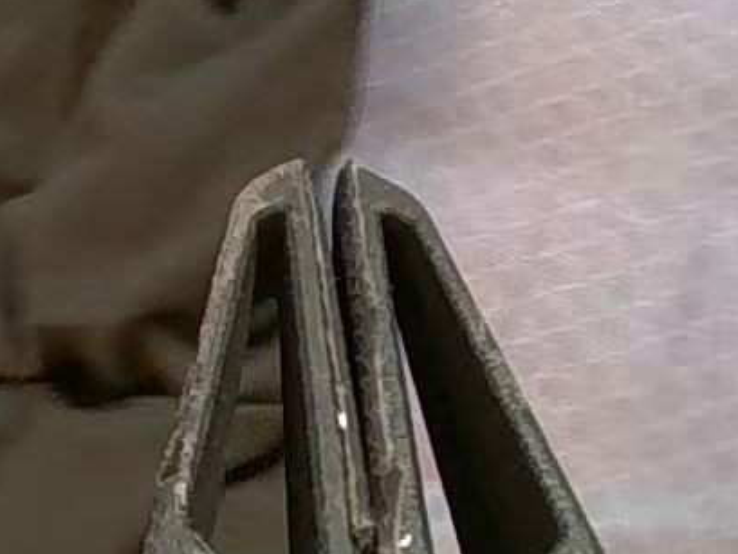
Which sits further from the lens, point (18, 212) or point (394, 129)? In terms of distance to the camera, between point (394, 129) and point (18, 212) the larger belongs to point (394, 129).
Point (590, 435): more than 0.36 metres from the lens or not? Reply YES or NO. NO
distance from camera to point (571, 423)? Answer in m. The range from the camera to point (571, 423) is 0.221 metres.
Straight-line distance, point (571, 423) to point (542, 233)? Answer in m. As the crow flies, point (571, 423) to point (542, 233) is 0.036 metres.
What depth does the camera see point (87, 56) at? Answer in m. The scene depth at point (87, 56) is 0.227 metres.
